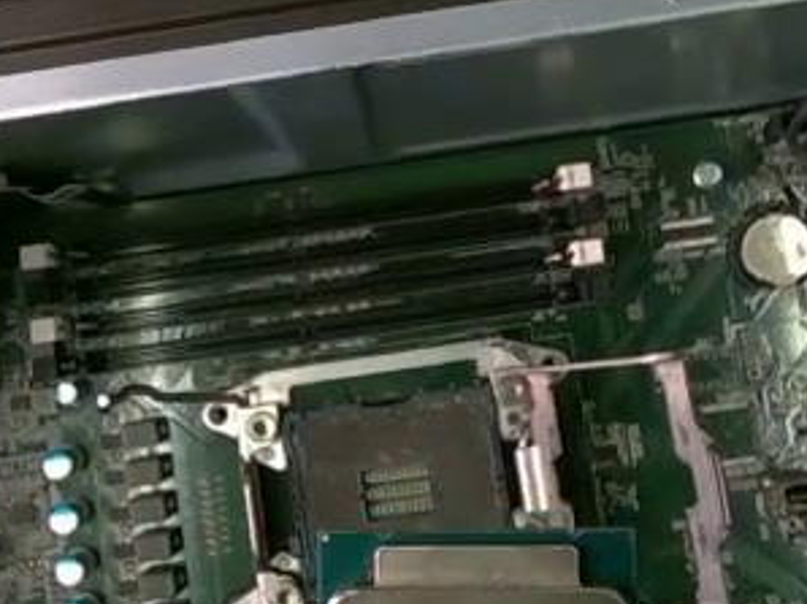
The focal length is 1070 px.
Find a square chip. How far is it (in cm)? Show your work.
Pixel: (396, 467)
Edges: (290, 476), (501, 457)
Apparent size = √((501 − 290)² + (476 − 457)²) = 212 px
Physical size ≈ 5.8 cm
Distance from the camera = focal length × physical size / apparent size = 1070 × 5.8 / 212 = 29.3 cm
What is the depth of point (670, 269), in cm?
30.2
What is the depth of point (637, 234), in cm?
30.3
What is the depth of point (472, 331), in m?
0.300
